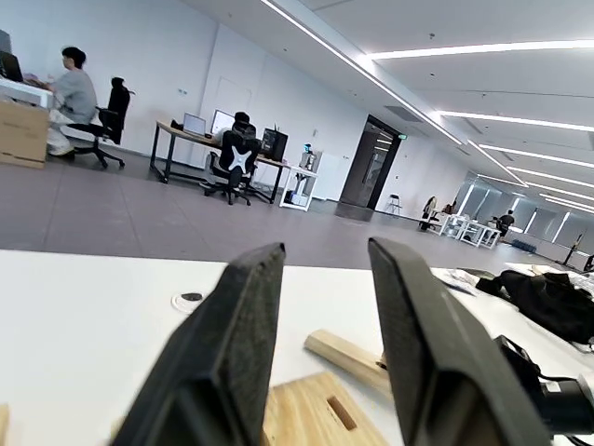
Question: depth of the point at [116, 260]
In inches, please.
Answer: It's about 18.1 in away.

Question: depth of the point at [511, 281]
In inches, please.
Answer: It's about 34.2 in away.

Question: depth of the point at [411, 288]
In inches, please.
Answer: It's about 2.5 in away.

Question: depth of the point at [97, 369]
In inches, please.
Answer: It's about 10.7 in away.

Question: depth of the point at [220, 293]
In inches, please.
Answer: It's about 2.6 in away.

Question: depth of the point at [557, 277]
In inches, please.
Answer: It's about 31.5 in away.

